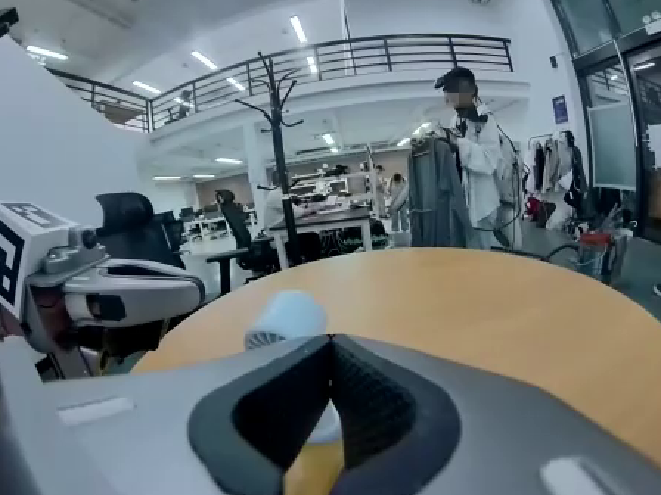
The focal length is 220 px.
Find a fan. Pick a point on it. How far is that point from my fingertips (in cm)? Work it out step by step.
Where the fingertips would meet: at (322, 333), depth ≈ 10.7 cm
Fan: at (282, 317), depth ≈ 15.9 cm
Forward = object depth - fingertip depth = 15.9 - 10.7 = 5.2 cm
Right of the fingertips ≈ -3.4 cm
Down from the fingertips ≈ 1.4 cm
Distance = √(forward² + right² + down²) = √(5.2² + (-3.4)² + 1.4²) = 6.4 cm
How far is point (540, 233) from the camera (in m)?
2.457
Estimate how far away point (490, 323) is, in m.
0.324
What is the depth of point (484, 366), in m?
0.245
